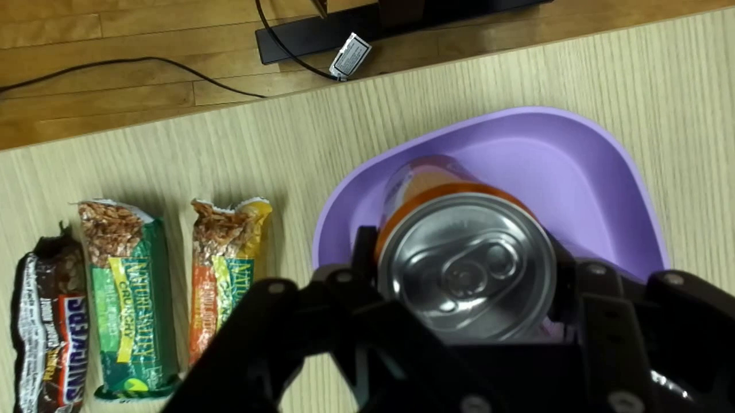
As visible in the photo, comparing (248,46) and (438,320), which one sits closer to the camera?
(438,320)

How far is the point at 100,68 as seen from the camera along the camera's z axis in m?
0.999

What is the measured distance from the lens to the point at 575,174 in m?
0.246

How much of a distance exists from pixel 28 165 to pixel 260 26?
785 millimetres

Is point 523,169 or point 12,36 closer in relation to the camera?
point 523,169

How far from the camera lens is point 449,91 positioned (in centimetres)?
24.8

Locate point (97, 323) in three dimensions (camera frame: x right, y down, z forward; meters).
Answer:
(-0.167, 0.075, 0.257)

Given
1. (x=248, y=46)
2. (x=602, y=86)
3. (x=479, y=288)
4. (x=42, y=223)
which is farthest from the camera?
(x=248, y=46)

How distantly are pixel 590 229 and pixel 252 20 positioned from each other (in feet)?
3.024

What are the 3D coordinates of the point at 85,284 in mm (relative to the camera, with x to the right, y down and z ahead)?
(-187, 55, 275)

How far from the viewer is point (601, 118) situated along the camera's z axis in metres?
0.244

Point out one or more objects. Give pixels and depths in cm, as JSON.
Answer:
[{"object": "orange can", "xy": [468, 266], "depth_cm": 14.0}, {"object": "purple tray", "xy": [545, 172], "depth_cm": 24.7}, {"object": "floor", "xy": [115, 86], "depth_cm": 100.2}]

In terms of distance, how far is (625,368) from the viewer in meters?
0.075

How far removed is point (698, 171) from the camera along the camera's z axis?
24.5 centimetres

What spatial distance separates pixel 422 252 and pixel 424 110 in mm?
132

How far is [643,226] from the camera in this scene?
0.739 feet

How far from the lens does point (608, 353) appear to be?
0.080 meters

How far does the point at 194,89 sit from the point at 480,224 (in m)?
1.002
